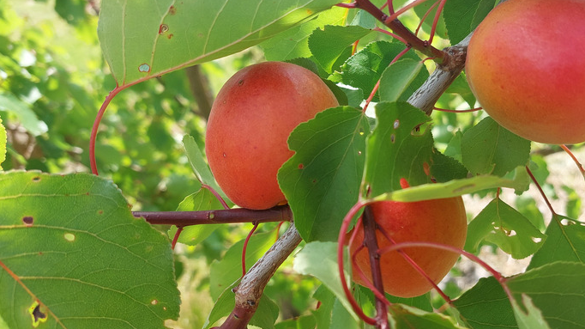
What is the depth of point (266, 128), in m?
0.18
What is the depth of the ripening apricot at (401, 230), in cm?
17.8
